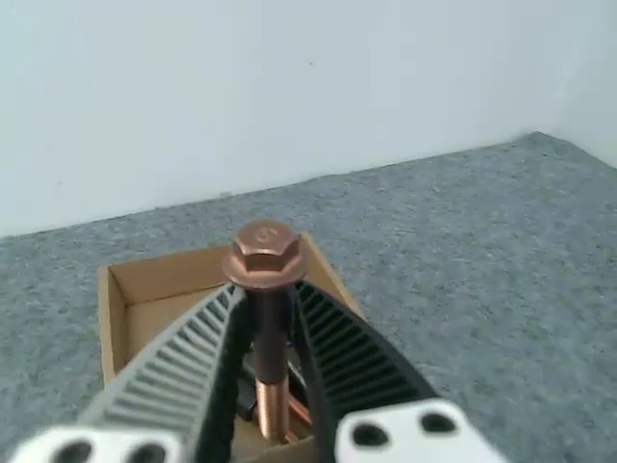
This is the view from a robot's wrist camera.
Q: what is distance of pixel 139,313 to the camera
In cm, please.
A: Pixel 139,313 sits about 32.4 centimetres away.
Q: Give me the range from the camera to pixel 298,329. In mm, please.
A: Close to 111 millimetres.
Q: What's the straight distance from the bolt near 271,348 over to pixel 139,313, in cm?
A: Straight line: 23.0 centimetres.
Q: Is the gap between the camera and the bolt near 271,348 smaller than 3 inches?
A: no
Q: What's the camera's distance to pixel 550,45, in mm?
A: 512 millimetres.
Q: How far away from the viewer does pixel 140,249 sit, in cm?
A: 36.7 centimetres, roughly.
